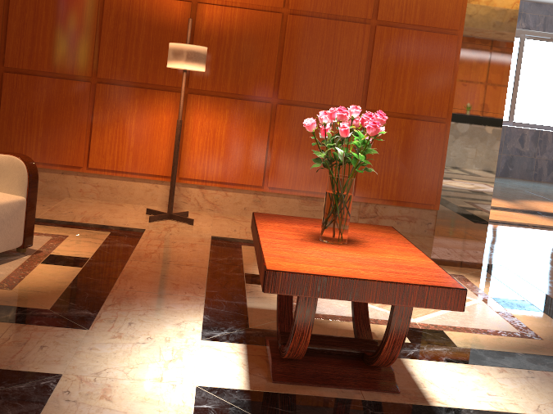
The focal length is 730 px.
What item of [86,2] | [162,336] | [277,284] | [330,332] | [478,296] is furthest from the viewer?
[86,2]

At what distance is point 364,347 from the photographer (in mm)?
3174

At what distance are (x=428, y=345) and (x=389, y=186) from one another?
123 inches

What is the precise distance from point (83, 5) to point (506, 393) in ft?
15.6

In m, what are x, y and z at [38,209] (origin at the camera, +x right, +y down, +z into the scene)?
(-1.91, 0.01, 5.82)

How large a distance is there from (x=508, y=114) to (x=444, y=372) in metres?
12.0

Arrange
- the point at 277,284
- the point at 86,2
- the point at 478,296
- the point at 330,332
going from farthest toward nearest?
the point at 86,2, the point at 478,296, the point at 330,332, the point at 277,284

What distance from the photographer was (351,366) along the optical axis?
10.2 ft

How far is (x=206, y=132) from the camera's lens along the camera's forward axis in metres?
6.44

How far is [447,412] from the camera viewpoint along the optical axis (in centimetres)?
287

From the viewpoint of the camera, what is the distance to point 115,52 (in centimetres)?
626

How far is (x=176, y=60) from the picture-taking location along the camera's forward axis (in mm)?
5495

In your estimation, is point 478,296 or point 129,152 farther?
point 129,152

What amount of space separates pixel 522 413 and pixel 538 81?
12.6m

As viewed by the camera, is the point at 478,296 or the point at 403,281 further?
the point at 478,296

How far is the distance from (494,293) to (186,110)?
3.07 m

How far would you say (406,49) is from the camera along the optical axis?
6434 millimetres

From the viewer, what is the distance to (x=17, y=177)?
14.2ft

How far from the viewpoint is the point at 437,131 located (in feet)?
21.6

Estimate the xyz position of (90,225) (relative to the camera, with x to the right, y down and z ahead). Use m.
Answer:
(-1.39, 0.14, 5.45)

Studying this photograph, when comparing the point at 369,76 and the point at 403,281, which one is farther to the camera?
the point at 369,76

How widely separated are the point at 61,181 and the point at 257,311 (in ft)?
10.8

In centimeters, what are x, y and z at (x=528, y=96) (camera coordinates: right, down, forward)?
(501, -219, 1435)
